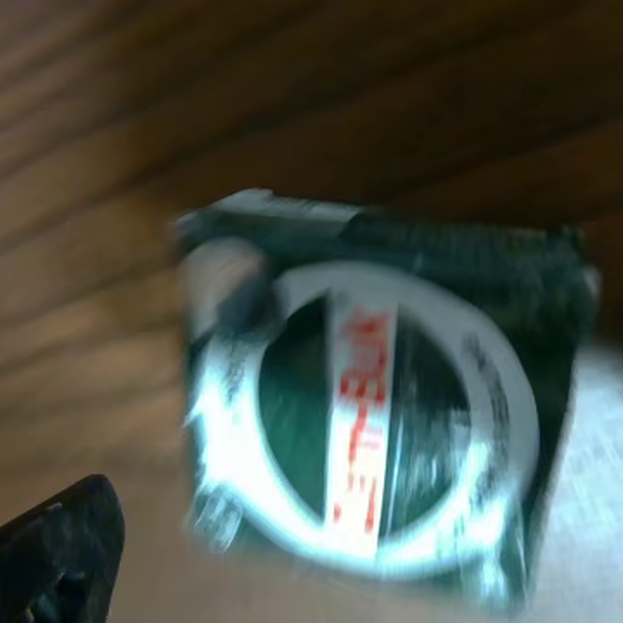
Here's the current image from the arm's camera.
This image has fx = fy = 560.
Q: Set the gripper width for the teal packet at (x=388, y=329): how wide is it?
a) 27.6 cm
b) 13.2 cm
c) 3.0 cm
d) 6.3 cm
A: d
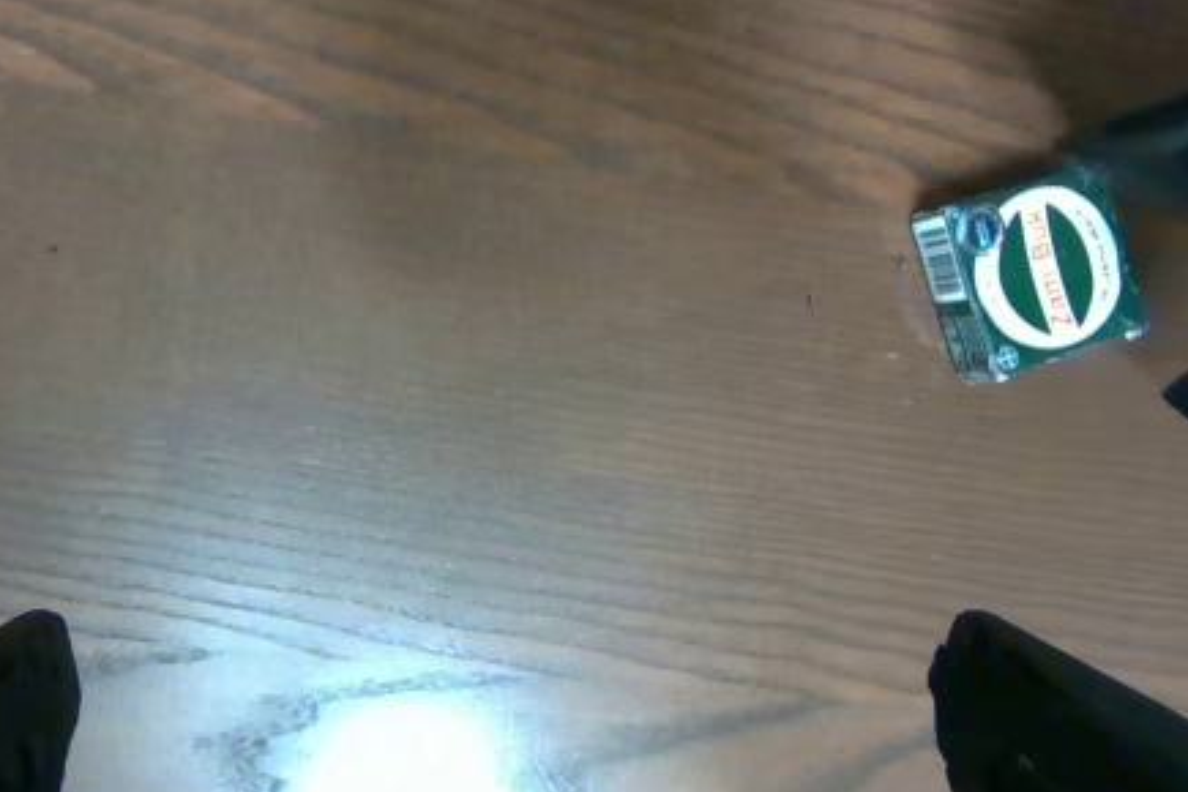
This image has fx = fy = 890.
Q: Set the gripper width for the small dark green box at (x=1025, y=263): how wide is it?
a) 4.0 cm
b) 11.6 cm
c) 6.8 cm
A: c
